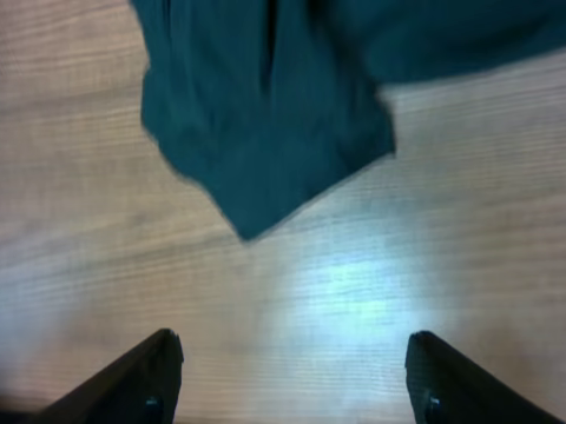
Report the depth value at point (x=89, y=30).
~23.7 cm
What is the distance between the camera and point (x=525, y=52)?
~18.2 cm
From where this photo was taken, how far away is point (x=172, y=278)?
~29.0 cm
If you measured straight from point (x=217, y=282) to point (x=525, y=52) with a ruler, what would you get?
~23.3 cm
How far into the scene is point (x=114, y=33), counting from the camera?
~23.4 cm
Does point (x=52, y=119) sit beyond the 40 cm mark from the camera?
No
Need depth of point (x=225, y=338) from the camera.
~29.8 cm
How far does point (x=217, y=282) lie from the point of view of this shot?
~28.1 cm
